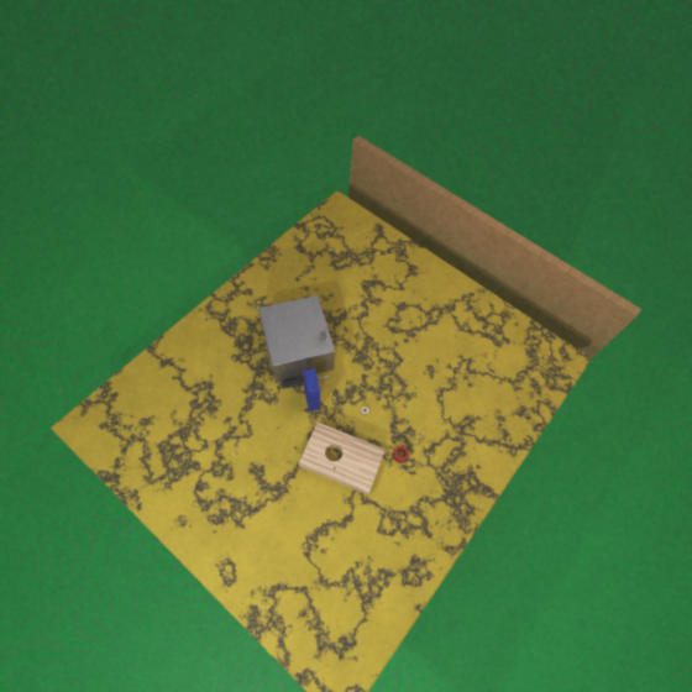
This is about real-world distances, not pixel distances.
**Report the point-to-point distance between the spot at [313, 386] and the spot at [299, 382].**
9.1 cm

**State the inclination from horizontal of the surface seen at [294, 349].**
0 degrees

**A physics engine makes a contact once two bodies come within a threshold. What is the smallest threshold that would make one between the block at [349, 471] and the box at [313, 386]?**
3.2 cm

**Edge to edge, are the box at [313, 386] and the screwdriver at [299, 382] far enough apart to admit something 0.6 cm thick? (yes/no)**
yes

